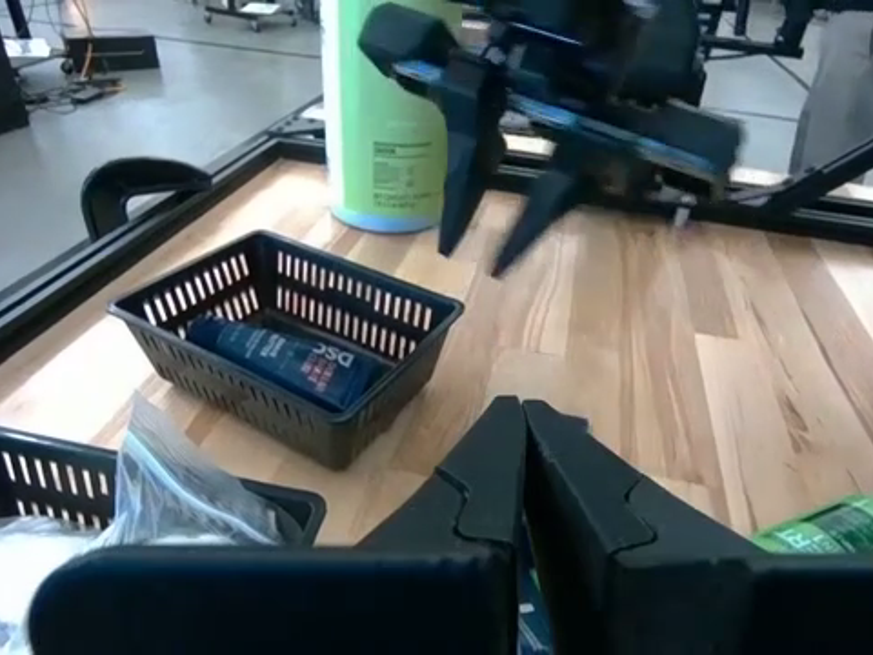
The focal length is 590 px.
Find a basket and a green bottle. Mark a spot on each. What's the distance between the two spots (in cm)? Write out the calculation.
Basket: at (270, 282), depth ≈ 37.8 cm
Green bottle: at (859, 526), depth ≈ 25.6 cm
Difference across the image ≈ 32.0 cm
Depth difference = 37.8 − 25.6 = 12.2 cm
Distance = √(difference across the image² + depth difference²) = √(32.0² + 12.2²) = 34.2 cm
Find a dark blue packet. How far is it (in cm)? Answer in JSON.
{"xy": [326, 373], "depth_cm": 30.7}
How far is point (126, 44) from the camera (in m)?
3.713
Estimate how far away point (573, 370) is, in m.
0.372
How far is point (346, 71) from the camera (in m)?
0.437
